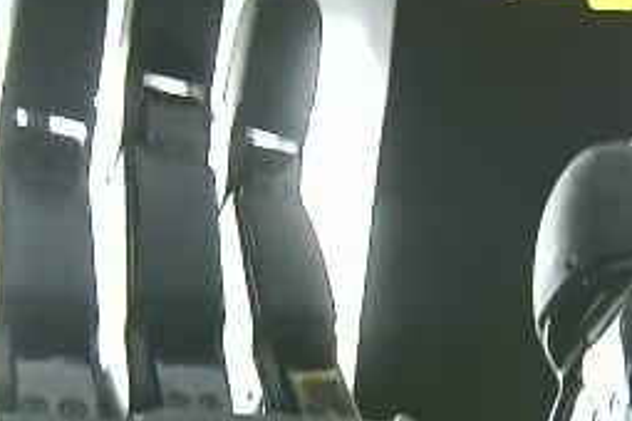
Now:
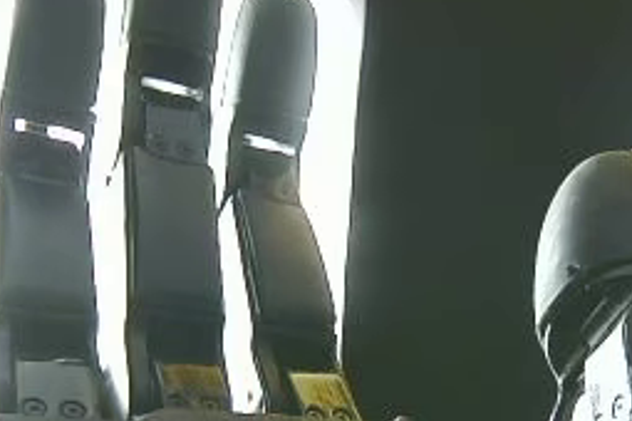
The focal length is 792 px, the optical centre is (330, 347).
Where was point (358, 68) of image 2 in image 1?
[377, 114]
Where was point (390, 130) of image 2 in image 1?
[405, 174]
